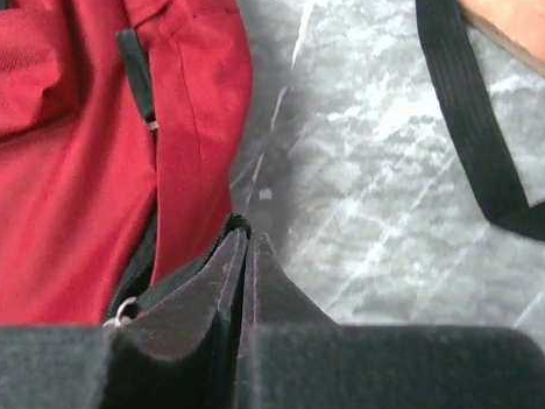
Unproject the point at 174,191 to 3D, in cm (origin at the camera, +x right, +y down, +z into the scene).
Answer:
(-4.2, -0.6, 21.4)

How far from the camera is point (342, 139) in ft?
0.904

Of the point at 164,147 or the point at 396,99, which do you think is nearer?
the point at 164,147

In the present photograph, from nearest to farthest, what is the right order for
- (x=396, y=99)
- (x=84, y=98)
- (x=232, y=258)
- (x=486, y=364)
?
(x=486, y=364)
(x=232, y=258)
(x=84, y=98)
(x=396, y=99)

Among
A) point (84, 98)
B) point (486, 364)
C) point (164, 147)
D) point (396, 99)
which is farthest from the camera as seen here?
point (396, 99)

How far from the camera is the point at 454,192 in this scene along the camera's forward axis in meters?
0.261

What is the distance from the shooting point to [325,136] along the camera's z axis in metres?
0.278

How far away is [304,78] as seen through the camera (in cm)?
28.4

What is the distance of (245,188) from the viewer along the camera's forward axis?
282mm

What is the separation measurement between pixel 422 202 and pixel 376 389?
0.243 m

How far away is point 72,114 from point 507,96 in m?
0.222

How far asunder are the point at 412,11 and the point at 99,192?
0.195 metres

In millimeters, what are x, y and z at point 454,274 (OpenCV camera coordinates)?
(91, 35, 256)

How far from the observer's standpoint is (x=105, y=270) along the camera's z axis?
0.218m

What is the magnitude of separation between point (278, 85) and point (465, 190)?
11.6 cm

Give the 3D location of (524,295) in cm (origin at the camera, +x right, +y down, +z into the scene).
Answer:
(12.3, 4.4, 24.9)

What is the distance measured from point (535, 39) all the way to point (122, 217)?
0.726 feet

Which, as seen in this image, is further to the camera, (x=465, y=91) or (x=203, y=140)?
(x=465, y=91)

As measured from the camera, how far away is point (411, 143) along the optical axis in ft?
0.881

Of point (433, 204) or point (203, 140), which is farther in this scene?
point (433, 204)

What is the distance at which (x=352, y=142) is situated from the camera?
0.900 ft

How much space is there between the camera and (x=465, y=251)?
257mm
